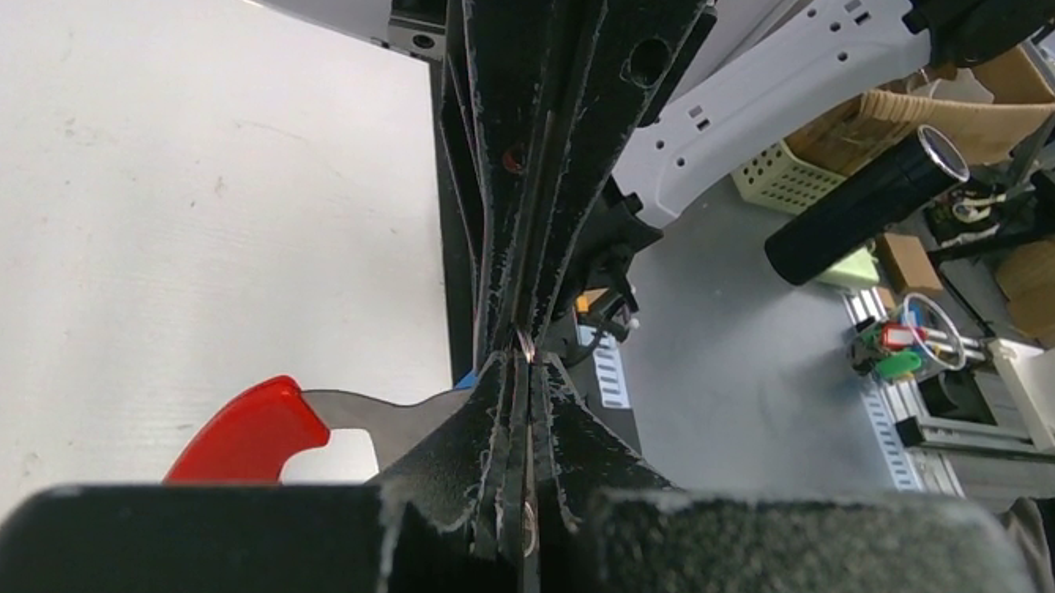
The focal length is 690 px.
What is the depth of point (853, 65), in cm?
39.1
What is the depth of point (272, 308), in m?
0.448
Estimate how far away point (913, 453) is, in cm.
75.0
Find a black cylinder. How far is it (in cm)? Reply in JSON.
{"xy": [920, 166], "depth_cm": 66.7}
